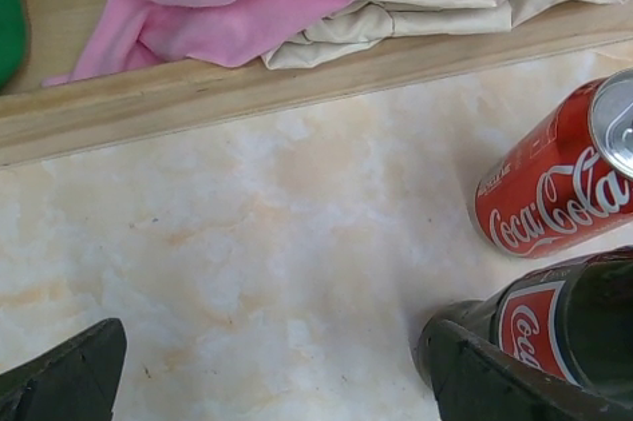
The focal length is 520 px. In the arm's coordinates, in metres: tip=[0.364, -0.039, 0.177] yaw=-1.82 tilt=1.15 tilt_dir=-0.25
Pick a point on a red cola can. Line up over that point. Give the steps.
Red cola can: at (609, 159)
Going straight down, the gripper lands at: (279, 376)
Gap right in the image: about 0.136 m
Gap up in the image: about 0.080 m
Image right, in the arm's axes = (cos(yaw), sin(yaw)) = (cos(-1.82), sin(-1.82)) = (-0.247, -0.969)
Image up, in the arm's axes = (-sin(yaw), cos(yaw)) = (0.969, -0.247)
Move = gap right * image right + gap up * image up = 0.136 * (-0.247, -0.969) + 0.080 * (0.969, -0.247) = (0.044, -0.152) m
Goal = tip + move = (0.364, -0.039) + (0.044, -0.152) = (0.408, -0.191) m
Distance to move = sqrt(0.044^2 + (-0.152)^2) = 0.158 m
Lined up before the move (within 0.02 m)? 0.158 >= 0.02, so no
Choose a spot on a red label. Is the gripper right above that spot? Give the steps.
Red label: at (526, 320)
Going straight down, the gripper lands at: (279, 376)
Gap right in the image: about 0.087 m
Gap up in the image: about 0.011 m
Image right, in the arm's axes = (cos(yaw), sin(yaw)) = (cos(-1.82), sin(-1.82)) = (-0.247, -0.969)
Image up, in the arm's axes = (-sin(yaw), cos(yaw)) = (0.969, -0.247)
Move = gap right * image right + gap up * image up = 0.087 * (-0.247, -0.969) + 0.011 * (0.969, -0.247) = (-0.011, -0.087) m
Goal = tip + move = (0.364, -0.039) + (-0.011, -0.087) = (0.353, -0.126) m
Distance to move = sqrt((-0.011)^2 + (-0.087)^2) = 0.088 m
Lined up (within 0.02 m)? 0.088 >= 0.02, so no
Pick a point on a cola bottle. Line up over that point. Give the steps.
Cola bottle: at (604, 321)
Going straight down, the gripper lands at: (279, 376)
Gap right in the image: about 0.096 m
Gap up in the image: about 0.005 m
Image right, in the arm's axes = (cos(yaw), sin(yaw)) = (cos(-1.82), sin(-1.82)) = (-0.247, -0.969)
Image up, in the arm's axes = (-sin(yaw), cos(yaw)) = (0.969, -0.247)
Move = gap right * image right + gap up * image up = 0.096 * (-0.247, -0.969) + 0.005 * (0.969, -0.247) = (-0.019, -0.094) m
Goal = tip + move = (0.364, -0.039) + (-0.019, -0.094) = (0.345, -0.133) m
Distance to move = sqrt((-0.019)^2 + (-0.094)^2) = 0.096 m
Lined up before the move (within 0.02 m)? 0.096 >= 0.02, so no
